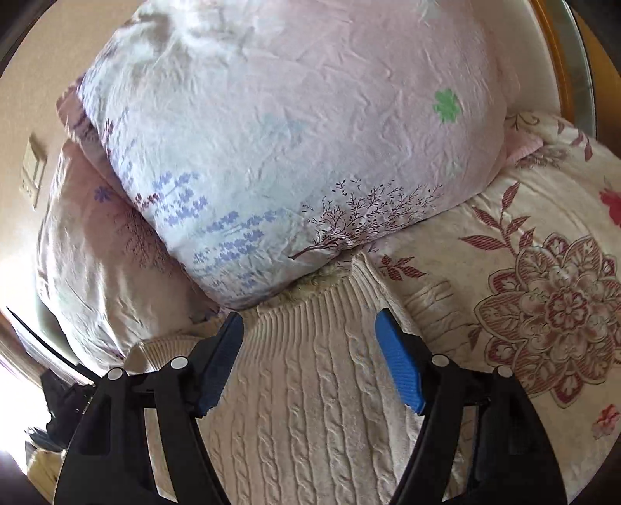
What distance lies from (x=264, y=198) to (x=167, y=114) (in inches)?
4.01

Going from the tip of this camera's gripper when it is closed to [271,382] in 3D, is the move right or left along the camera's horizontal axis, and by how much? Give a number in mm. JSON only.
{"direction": "left", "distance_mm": 32}

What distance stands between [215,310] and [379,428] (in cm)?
23.9

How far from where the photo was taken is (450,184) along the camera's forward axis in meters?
0.161

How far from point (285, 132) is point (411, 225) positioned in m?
0.148

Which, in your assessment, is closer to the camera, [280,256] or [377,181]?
[377,181]

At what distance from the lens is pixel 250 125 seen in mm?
130

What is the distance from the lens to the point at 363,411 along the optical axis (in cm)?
11.9

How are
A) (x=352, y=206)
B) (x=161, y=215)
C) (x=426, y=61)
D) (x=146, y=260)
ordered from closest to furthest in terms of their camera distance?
1. (x=426, y=61)
2. (x=352, y=206)
3. (x=161, y=215)
4. (x=146, y=260)

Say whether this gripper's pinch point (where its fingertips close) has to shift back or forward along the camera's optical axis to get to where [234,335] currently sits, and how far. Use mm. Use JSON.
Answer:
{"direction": "back", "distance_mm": 28}

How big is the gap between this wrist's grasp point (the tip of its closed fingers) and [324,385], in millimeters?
55

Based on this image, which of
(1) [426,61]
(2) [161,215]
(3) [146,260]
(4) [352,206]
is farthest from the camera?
(3) [146,260]

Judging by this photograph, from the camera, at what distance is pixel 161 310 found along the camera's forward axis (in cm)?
24.3

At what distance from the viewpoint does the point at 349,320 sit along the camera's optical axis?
16.8 cm

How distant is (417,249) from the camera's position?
0.193 meters

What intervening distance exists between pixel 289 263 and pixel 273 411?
0.427 feet

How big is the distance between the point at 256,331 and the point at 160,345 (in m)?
0.148

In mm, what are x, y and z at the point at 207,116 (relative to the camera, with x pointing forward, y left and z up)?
(129, 67, 89)

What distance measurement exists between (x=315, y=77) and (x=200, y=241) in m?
0.165

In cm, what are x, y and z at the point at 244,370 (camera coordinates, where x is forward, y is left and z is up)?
(18.9, 5.9, -10.6)

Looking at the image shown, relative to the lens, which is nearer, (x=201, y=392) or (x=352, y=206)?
(x=201, y=392)

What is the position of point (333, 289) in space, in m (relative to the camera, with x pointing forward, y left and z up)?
(0.210, -0.021, -0.033)

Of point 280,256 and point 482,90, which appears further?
point 280,256

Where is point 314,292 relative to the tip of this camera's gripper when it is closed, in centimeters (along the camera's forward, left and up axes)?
(10.3, -0.3, -0.3)

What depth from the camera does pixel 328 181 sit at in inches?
6.06

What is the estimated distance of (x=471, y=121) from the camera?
121 mm

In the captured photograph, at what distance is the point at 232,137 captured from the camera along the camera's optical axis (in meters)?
0.135
